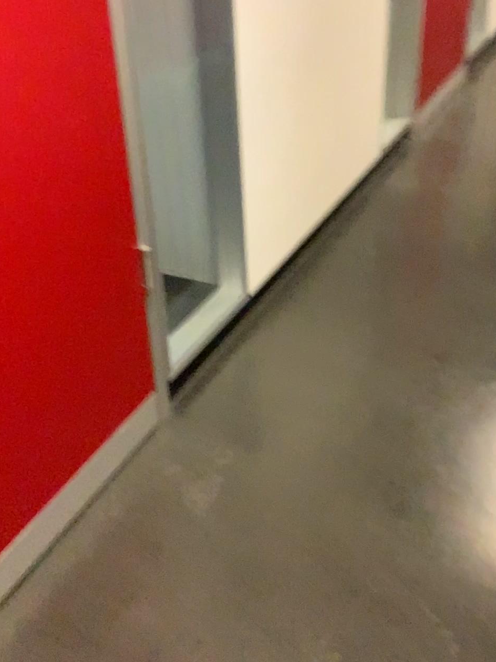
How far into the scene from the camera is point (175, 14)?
221cm

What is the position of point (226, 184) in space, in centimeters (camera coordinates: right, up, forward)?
(-6, 42, 236)

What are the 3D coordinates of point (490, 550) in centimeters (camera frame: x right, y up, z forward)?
(50, -45, 174)

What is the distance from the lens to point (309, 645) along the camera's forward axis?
1566 millimetres

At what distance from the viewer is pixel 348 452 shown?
202cm

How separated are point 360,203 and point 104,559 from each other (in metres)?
1.92

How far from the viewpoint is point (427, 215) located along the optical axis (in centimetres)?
313

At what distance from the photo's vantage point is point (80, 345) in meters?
1.75

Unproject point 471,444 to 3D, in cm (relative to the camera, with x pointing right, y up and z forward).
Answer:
(53, -27, 201)

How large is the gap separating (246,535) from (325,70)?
156cm

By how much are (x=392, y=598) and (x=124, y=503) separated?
622mm

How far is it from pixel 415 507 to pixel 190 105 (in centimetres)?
123

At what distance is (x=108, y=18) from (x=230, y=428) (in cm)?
102

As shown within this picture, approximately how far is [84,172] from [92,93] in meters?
0.15

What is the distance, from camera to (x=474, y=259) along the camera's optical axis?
9.23 feet

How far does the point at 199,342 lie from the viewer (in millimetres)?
2308

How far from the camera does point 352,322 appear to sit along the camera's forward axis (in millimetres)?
2514

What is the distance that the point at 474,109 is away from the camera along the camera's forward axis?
14.0 ft
